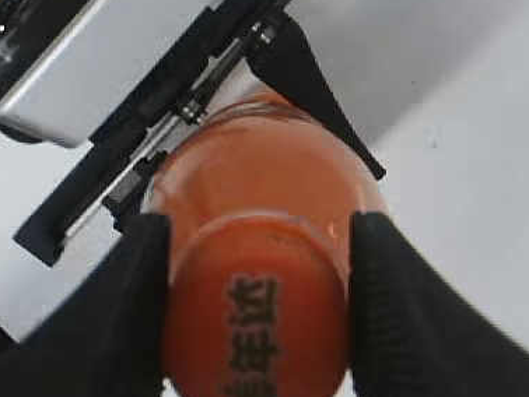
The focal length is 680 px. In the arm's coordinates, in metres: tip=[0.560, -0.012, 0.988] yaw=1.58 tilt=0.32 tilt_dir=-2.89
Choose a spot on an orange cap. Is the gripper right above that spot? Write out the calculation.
Orange cap: pixel (255, 333)
Going straight down, the gripper lands at: (262, 267)
Gap right in the picture ≈ 0.000 m
Gap up in the picture ≈ -0.004 m
Picture right, in the arm's axes = (cos(yaw), sin(yaw)) = (cos(1.58), sin(1.58)) = (-0.009, 1.000)
Picture up, in the arm's axes = (-sin(yaw), cos(yaw)) = (-1.000, -0.009)
Move = gap right × picture right + gap up × picture up = 0.000 × (-0.009, 1.000) + (-0.004) × (-1.000, -0.009) = (0.004, 0.000) m
New position = tip + move = (0.560, -0.012) + (0.004, 0.000) = (0.564, -0.012) m
Distance to move = √(0.004² + 0.000²) = 0.004 m
Lined up (within 0.02 m)? 0.004 < 0.02, so yes
